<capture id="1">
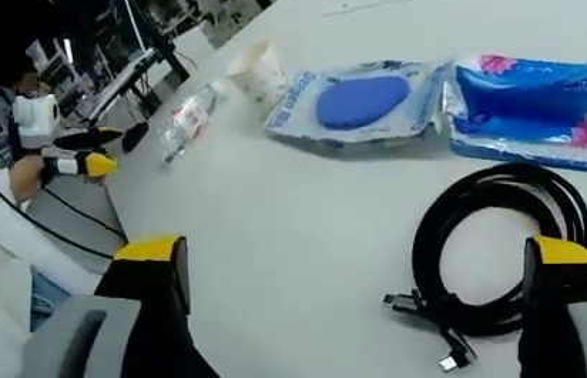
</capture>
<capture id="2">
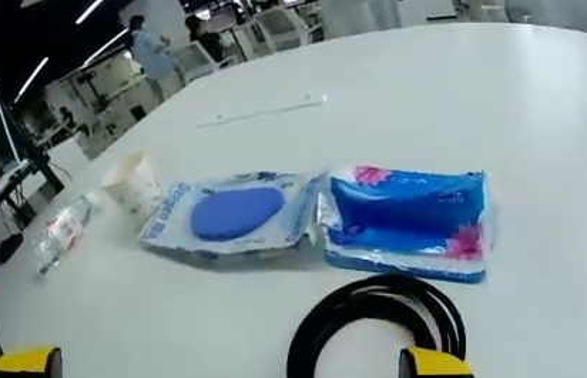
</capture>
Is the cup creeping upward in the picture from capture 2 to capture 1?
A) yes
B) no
A) yes
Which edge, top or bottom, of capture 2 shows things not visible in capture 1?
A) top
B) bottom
A) top
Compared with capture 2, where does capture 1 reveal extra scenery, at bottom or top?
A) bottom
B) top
A) bottom
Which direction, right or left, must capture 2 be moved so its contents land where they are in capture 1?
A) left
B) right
B) right
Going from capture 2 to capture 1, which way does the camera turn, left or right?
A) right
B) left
B) left
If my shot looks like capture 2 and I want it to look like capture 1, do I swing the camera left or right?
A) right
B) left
B) left
